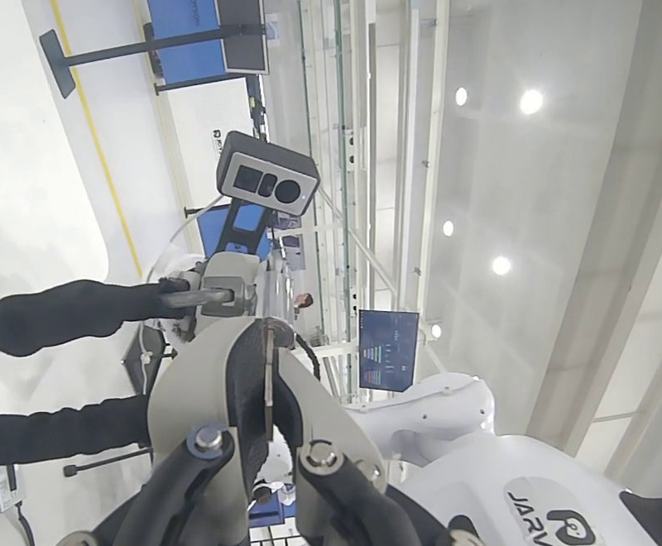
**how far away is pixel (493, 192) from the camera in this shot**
477 cm

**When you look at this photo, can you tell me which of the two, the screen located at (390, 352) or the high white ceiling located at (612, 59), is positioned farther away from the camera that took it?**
The screen

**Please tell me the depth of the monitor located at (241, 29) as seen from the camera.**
217 cm

